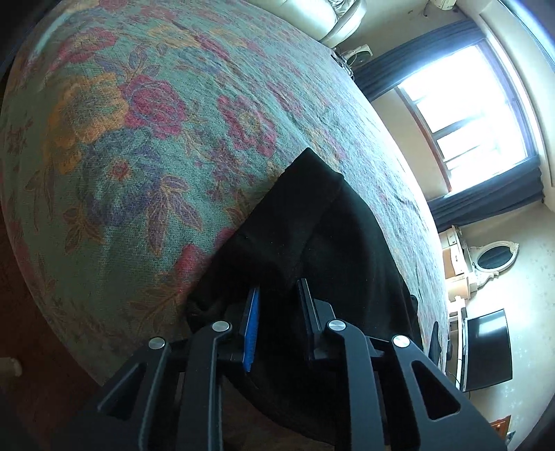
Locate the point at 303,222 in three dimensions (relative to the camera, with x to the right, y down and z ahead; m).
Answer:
(0.018, -0.008, 0.152)

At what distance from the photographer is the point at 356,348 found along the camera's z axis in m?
0.06

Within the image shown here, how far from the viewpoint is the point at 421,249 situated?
636 millimetres

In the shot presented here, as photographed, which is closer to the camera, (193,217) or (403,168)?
(193,217)

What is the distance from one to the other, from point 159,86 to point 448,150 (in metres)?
3.60

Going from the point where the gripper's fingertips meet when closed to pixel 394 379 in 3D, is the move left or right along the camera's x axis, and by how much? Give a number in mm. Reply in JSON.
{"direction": "right", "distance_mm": 40}

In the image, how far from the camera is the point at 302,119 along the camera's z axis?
0.928 ft

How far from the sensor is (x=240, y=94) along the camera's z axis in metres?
0.20

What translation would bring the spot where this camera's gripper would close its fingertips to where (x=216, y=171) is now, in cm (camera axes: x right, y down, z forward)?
(-4.3, -7.8, 1.1)

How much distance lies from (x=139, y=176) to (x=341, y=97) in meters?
0.67

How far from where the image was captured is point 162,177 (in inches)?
4.28

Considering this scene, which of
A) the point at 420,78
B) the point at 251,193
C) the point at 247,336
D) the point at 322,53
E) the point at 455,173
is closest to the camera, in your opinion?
the point at 247,336

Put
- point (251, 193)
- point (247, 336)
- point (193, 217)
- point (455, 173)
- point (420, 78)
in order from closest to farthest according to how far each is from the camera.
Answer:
point (247, 336) → point (193, 217) → point (251, 193) → point (420, 78) → point (455, 173)

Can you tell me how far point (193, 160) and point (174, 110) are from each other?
49 millimetres

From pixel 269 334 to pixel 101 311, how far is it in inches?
3.88

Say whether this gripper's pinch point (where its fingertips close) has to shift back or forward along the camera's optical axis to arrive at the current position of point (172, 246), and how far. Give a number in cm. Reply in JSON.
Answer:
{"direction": "back", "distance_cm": 2.7}

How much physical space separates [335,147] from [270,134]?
0.559 feet

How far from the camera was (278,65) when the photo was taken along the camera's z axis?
0.32 metres

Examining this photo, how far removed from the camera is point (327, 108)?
0.40 meters

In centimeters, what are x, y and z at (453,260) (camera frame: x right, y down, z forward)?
(222.5, 34.7, 203.3)

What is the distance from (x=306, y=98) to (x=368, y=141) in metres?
0.32

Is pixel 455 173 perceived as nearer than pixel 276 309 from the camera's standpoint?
No

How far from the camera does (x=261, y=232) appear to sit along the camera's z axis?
0.444 feet

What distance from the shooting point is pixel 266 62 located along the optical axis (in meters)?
0.29

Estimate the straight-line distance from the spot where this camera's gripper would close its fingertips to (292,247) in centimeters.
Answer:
2.8

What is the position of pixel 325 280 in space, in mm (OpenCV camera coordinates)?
(35, 35, 153)
